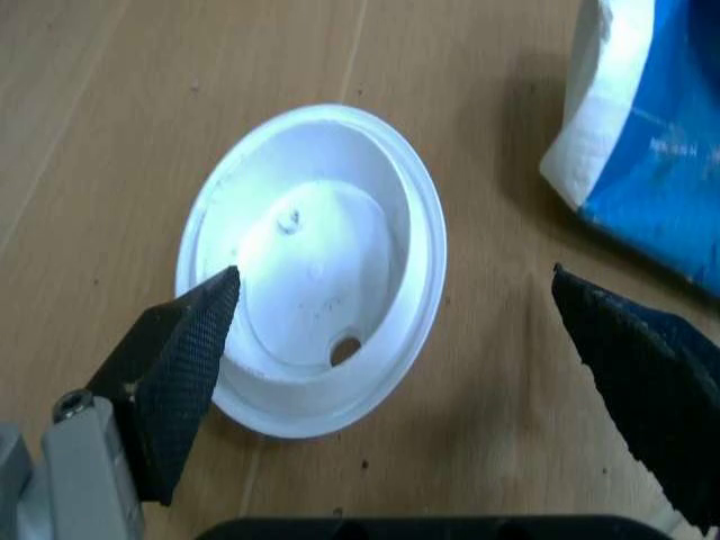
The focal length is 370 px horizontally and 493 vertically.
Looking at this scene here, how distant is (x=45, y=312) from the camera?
153 mm

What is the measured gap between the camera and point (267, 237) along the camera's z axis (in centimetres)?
14.1

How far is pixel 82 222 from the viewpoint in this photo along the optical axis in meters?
0.165

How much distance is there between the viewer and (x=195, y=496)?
0.124 meters

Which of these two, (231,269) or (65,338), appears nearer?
(231,269)

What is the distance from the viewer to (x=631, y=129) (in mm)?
109

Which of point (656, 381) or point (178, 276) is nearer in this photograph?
point (656, 381)

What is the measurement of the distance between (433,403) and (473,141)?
0.085 metres

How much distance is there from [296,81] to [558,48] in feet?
0.405

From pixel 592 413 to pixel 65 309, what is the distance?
0.205 m

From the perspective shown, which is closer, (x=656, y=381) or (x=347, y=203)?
(x=656, y=381)

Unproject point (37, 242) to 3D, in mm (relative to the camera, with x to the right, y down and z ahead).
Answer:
(-146, -10, 164)

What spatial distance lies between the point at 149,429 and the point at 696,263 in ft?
0.511

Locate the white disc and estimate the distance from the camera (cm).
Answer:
(316, 270), 13.5 cm

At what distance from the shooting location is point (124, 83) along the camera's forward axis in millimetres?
189

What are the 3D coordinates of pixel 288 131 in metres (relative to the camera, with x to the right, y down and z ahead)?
(-0.026, -0.040, 0.137)

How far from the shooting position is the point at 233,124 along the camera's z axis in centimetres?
17.3

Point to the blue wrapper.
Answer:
(659, 124)

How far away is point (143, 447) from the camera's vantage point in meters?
0.072
